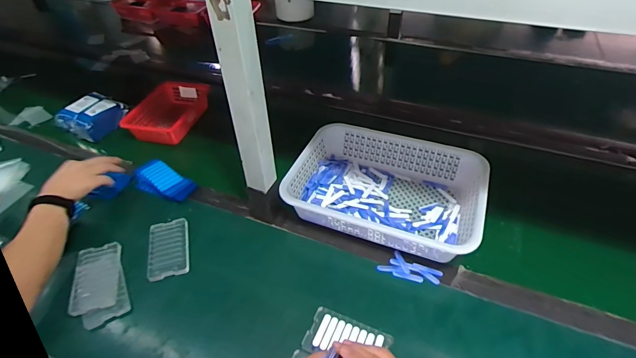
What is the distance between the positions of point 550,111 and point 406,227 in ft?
6.659

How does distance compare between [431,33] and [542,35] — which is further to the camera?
[431,33]

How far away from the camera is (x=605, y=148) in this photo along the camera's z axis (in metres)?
0.831

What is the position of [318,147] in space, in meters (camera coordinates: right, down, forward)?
(0.001, -0.068, 0.783)

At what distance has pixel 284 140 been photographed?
843mm

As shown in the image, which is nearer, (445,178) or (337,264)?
(337,264)

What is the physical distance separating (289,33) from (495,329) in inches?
53.92

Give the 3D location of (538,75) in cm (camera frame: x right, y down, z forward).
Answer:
(131.2, -61.4, 212.7)

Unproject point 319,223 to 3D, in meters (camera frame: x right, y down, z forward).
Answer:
(0.002, 0.085, 0.688)

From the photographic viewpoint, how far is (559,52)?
1.513m

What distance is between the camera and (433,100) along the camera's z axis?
2.248 metres

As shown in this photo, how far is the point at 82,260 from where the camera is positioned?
62.9cm

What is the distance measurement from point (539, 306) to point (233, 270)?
516 mm

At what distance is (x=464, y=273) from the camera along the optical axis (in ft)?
2.023

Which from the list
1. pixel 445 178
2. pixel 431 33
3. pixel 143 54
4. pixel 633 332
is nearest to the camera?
pixel 633 332

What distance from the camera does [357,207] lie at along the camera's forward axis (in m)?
0.715

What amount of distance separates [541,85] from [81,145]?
92.52 inches

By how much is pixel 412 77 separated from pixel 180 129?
1616 mm

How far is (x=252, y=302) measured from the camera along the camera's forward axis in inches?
24.17

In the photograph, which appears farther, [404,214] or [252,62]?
[404,214]

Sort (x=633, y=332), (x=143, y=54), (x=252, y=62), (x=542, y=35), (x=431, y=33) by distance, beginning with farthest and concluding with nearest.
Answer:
(x=431, y=33), (x=542, y=35), (x=143, y=54), (x=633, y=332), (x=252, y=62)

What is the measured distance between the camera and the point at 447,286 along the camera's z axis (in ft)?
1.970

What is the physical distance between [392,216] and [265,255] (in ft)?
0.839
